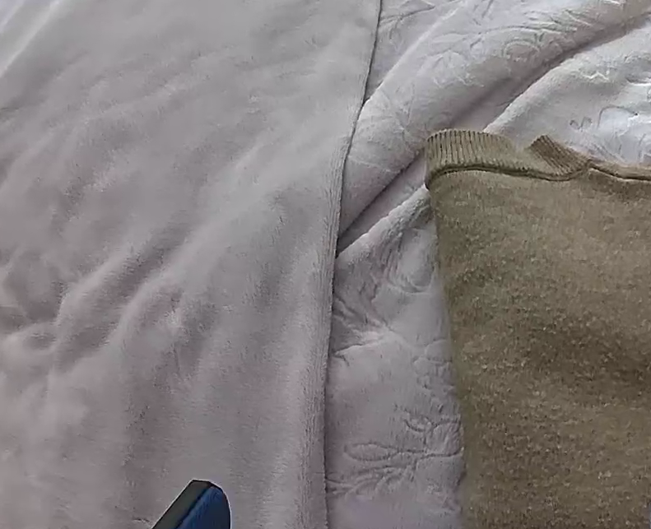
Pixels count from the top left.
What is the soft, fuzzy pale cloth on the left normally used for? Keeping warm in bed.
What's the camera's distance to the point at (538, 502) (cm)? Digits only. 18.5
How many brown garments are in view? There is one brown garment.
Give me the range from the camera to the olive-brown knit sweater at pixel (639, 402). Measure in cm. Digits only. 19.6
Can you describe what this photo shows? A brown knitted garment with ribbed edging lies on soft, pale pinkish-grey bedding. Part of the bedding is plain and part has an embossed leafy or floral pattern. A dark blue and black object pokes in at the bottom edge, probably part of the gripper.
